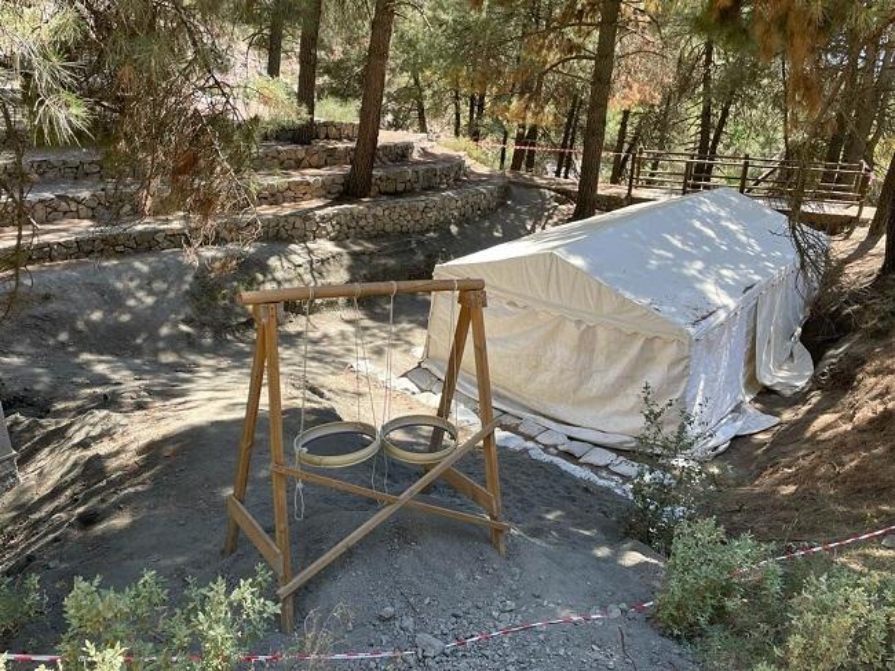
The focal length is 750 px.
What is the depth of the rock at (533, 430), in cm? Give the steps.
Edges: (520, 420), (544, 431)
Actual size: about 25.8 cm
Apparent size = sqrt((544 - 520)^2 + (431 - 420)^2) = 26 px
Depth = focal length * actual size / apparent size = 750 * 25.8 / 26 = 744.2 cm
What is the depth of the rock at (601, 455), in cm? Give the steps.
Edges: (579, 460), (618, 457)
Actual size: about 36.0 cm
Apparent size = sqrt((618 - 579)^2 + (460 - 457)^2) = 39 px
Depth = focal length * actual size / apparent size = 750 * 36.0 / 39 = 692.3 cm
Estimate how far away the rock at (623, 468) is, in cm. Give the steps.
Edges: (609, 465), (636, 474)
Actual size: about 25.9 cm
Apparent size = sqrt((636 - 609)^2 + (474 - 465)^2) = 28 px
Depth = focal length * actual size / apparent size = 750 * 25.9 / 28 = 693.8 cm
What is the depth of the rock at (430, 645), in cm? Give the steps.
Edges: (415, 645), (445, 645)
Actual size: about 12.3 cm
Apparent size = 445 - 415 = 30 px
Depth = focal length * actual size / apparent size = 750 * 12.3 / 30 = 307.5 cm
